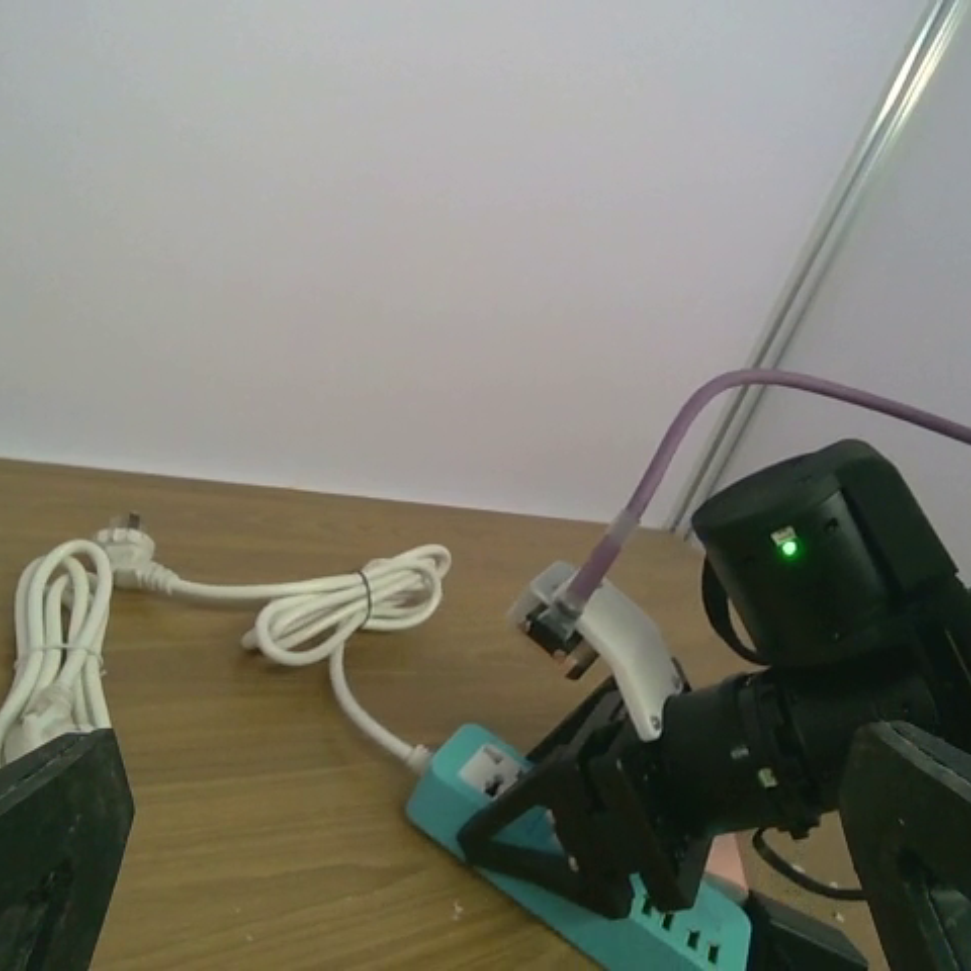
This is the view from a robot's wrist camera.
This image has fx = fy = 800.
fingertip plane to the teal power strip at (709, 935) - 152 mm
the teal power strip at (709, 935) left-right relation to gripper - right
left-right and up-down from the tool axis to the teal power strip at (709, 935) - right: 98 mm, then down: 244 mm
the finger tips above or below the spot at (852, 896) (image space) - above
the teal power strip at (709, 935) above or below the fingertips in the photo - below
